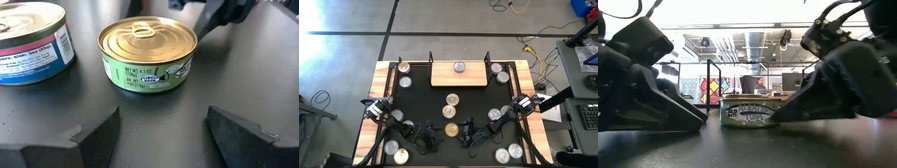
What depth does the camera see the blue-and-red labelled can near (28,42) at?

11.7 cm

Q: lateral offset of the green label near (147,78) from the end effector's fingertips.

Left: 1.3 cm

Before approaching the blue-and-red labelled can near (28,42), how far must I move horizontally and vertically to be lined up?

Left: 10.6 cm, then up: 4.7 cm

